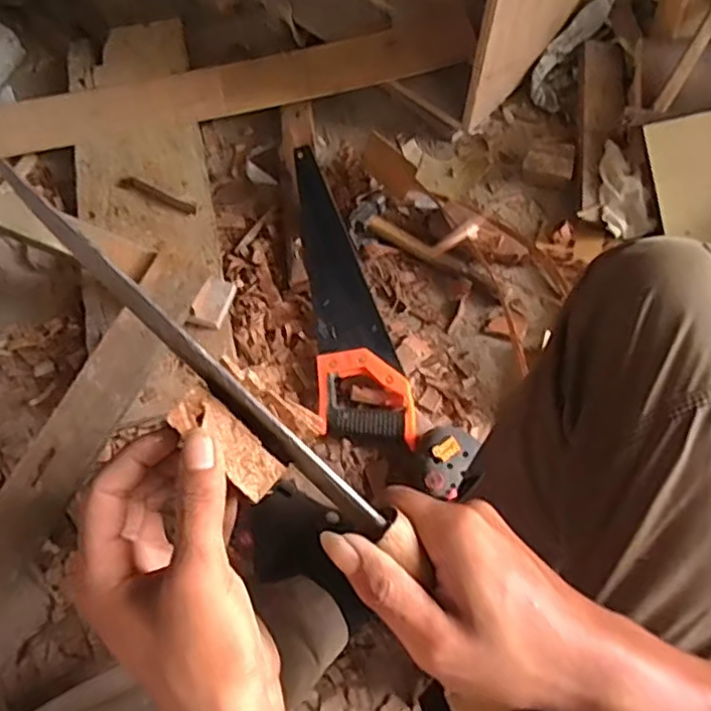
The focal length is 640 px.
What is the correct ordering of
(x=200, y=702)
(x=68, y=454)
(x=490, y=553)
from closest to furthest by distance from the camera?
(x=200, y=702) → (x=490, y=553) → (x=68, y=454)

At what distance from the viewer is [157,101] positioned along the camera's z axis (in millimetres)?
948

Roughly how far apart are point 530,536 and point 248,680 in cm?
28.4

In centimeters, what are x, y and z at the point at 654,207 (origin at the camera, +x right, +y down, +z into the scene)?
(41.1, -20.5, 87.2)

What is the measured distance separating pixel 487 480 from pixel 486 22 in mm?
557

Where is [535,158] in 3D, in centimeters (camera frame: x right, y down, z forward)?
(26.1, -28.8, 91.3)

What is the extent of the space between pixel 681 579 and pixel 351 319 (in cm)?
51.9

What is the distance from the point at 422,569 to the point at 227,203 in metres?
0.743

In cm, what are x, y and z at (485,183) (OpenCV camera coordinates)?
(19.3, -25.6, 93.3)

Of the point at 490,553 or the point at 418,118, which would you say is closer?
the point at 490,553

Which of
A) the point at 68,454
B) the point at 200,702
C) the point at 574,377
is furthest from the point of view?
the point at 68,454

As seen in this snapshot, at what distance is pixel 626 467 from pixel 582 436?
42mm

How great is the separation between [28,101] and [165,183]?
0.890 feet

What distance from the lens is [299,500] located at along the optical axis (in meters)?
0.702

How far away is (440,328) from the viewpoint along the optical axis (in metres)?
0.862

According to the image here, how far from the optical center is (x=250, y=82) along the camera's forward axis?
3.120 feet

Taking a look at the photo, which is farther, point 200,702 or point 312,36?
point 312,36

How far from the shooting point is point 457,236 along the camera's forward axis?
2.826 ft

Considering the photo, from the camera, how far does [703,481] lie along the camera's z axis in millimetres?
375

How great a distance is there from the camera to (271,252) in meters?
0.886

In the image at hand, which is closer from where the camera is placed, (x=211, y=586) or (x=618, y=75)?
(x=211, y=586)

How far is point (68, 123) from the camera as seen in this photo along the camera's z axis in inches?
36.56

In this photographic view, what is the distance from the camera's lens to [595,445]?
442 mm
